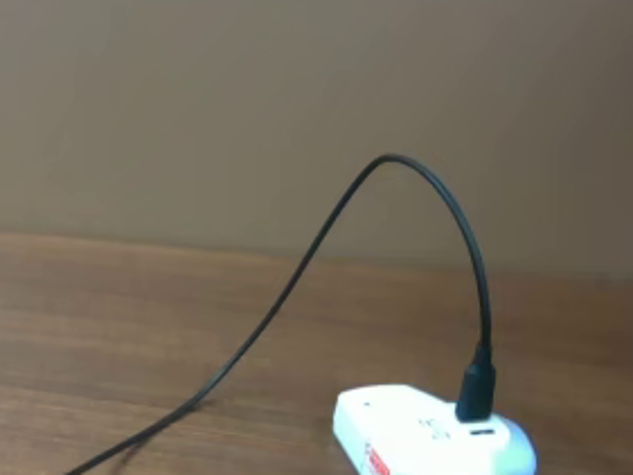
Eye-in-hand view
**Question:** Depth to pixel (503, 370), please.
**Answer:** 50 centimeters.

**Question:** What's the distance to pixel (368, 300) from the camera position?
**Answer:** 57 centimeters.

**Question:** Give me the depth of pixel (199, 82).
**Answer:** 57 centimeters.

